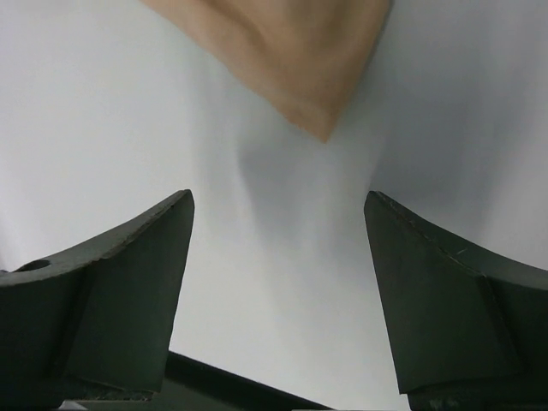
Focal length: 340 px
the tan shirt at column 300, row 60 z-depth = 149 mm
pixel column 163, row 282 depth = 113 mm
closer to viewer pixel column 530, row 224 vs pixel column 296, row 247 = pixel column 530, row 224
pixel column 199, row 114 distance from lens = 184 mm
